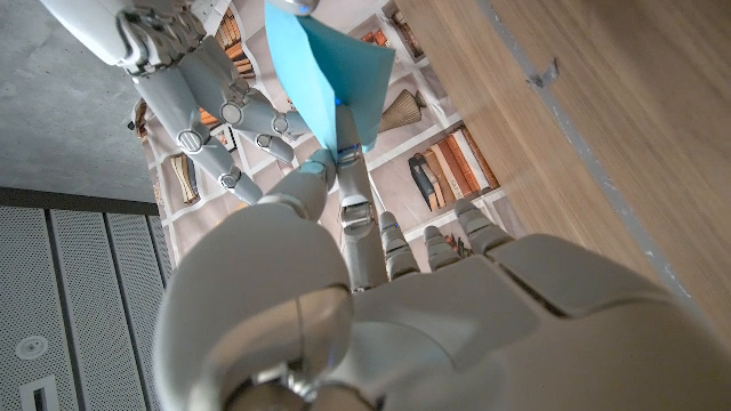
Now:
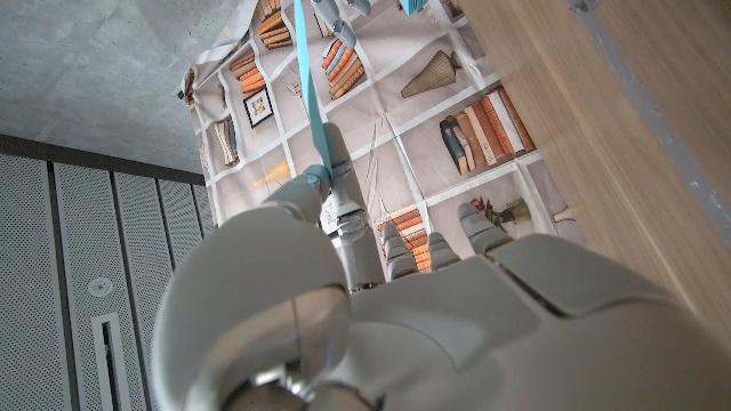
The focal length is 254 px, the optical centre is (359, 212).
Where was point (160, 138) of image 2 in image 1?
[108, 169]
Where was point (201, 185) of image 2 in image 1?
[159, 219]
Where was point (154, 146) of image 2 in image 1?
[101, 178]
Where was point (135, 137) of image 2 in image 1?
[77, 170]
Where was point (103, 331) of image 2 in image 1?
[35, 401]
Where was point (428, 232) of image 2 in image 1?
hidden
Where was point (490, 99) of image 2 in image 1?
[455, 138]
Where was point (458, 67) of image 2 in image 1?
[423, 106]
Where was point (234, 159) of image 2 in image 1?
[194, 196]
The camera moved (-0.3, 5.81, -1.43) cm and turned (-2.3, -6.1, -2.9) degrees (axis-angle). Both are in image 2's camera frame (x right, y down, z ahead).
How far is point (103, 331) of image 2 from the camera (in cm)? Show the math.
Match in image 1: (35, 401)
Lens distortion: small, but non-square pixels can throw off triangulation
Depth by eye ≈ 97.2 cm
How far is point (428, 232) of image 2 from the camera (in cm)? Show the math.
Match in image 1: hidden, so can't triangulate
Depth by eye ≈ 54.1 cm
